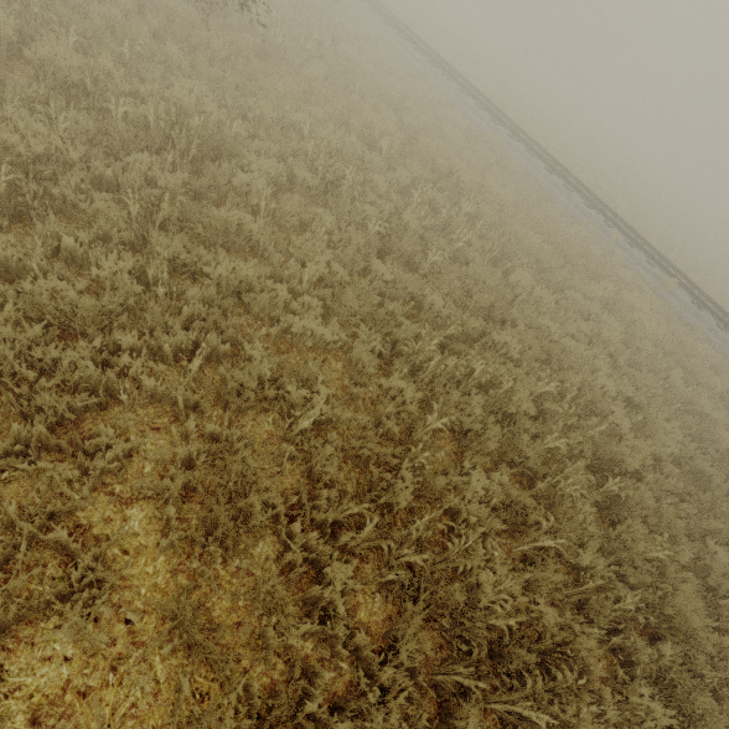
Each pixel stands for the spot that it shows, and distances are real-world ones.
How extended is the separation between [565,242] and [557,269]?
2.39m

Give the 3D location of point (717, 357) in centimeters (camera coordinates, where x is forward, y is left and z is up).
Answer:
(1286, -1120, 19)

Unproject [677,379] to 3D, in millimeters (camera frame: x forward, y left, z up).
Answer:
(9654, -7487, -389)

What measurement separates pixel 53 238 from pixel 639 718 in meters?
7.82

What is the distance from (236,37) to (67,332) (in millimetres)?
8819

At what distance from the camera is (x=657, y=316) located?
12.8m

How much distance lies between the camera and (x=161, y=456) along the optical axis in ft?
11.3

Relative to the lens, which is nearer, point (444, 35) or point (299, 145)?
point (299, 145)

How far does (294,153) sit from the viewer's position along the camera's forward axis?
794 cm

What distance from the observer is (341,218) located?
7250 millimetres

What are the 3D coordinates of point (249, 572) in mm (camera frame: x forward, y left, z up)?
(3314, 983, -1776)

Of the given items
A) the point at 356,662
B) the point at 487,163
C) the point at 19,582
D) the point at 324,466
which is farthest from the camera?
the point at 487,163

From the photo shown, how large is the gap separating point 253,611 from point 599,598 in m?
3.59

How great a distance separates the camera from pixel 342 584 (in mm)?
3321

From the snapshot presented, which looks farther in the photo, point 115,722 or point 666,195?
point 666,195

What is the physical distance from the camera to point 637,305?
1167 centimetres

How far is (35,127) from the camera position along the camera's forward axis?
4.47m

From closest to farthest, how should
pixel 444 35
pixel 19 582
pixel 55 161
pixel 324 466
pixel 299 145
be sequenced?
pixel 19 582 → pixel 324 466 → pixel 55 161 → pixel 299 145 → pixel 444 35

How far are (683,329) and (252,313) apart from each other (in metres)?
13.9

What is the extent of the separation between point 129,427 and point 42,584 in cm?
129

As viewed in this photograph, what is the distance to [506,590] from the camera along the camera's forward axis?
3621 millimetres

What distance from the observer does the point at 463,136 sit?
45.3ft

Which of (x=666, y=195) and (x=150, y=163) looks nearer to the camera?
(x=150, y=163)
